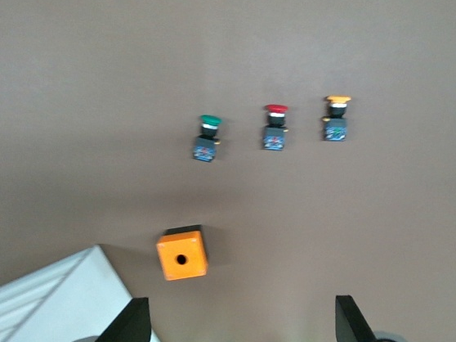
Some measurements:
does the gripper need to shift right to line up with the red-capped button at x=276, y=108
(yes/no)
yes
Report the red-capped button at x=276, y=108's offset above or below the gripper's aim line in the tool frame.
up by 0.150 m
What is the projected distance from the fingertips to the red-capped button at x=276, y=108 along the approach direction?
approximately 0.400 m
